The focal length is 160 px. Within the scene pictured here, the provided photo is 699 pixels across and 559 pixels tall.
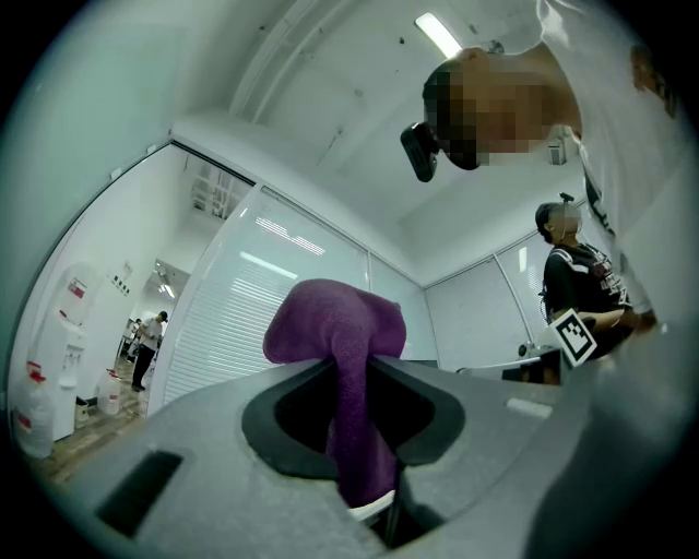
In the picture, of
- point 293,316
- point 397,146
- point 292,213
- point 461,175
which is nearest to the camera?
point 293,316

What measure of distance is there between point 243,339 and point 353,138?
2.53 meters

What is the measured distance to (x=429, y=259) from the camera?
8.414ft

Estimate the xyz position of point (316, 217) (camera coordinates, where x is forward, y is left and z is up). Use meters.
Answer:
(1.513, 0.320, 0.562)

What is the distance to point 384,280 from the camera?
1881mm

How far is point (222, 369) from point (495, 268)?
9.357ft

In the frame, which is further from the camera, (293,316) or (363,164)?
(363,164)

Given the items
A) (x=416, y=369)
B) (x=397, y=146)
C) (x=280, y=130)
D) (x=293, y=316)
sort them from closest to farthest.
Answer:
(x=416, y=369) < (x=293, y=316) < (x=280, y=130) < (x=397, y=146)

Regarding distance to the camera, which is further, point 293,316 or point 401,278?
point 401,278

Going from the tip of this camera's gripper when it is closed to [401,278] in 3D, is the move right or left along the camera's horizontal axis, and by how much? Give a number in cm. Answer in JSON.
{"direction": "right", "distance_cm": 69.5}

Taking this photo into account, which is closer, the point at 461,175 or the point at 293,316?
the point at 293,316

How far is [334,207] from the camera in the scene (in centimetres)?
180.0

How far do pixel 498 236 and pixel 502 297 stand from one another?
2.843 feet

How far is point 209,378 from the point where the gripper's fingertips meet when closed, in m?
0.85

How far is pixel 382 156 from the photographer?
2135 millimetres

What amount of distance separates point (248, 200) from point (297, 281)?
73.0cm

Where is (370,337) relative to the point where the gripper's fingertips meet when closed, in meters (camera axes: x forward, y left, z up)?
(-0.005, -0.006, 0.013)

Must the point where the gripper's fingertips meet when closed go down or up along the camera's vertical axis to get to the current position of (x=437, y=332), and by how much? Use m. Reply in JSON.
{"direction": "down", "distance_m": 0.741}

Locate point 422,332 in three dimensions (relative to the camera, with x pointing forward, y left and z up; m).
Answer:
(1.938, -0.923, -0.717)

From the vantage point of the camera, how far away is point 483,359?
1498 millimetres

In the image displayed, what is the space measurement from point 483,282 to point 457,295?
1.321 ft

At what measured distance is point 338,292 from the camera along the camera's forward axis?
0.12 m

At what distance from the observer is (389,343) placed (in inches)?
4.51

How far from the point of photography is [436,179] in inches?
97.74

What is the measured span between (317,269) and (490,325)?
6.878 feet

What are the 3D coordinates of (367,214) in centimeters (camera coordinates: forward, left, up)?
(236.5, -26.8, 92.5)

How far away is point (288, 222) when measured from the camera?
4.220 feet
